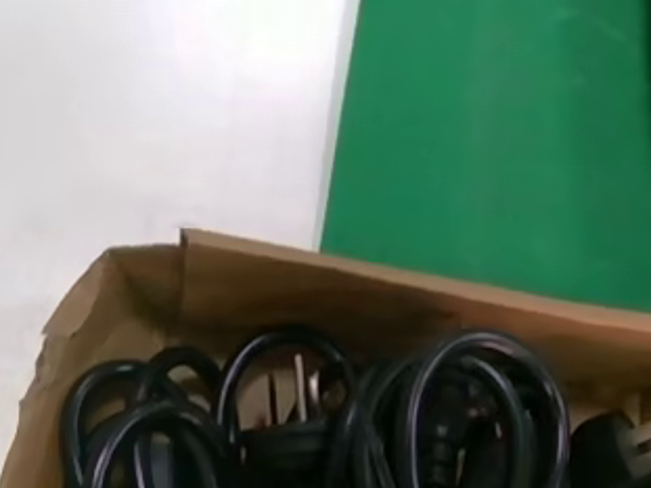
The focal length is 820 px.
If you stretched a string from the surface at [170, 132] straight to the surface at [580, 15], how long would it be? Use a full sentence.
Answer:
The 3D distance between the surface at [170, 132] and the surface at [580, 15] comes to 21.0cm.
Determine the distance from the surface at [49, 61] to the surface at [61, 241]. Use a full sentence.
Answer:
The segment joining the surface at [49, 61] and the surface at [61, 241] has a length of 7.9cm.
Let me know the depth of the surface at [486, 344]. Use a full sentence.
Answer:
The surface at [486, 344] appears at a camera distance of 18.7cm.
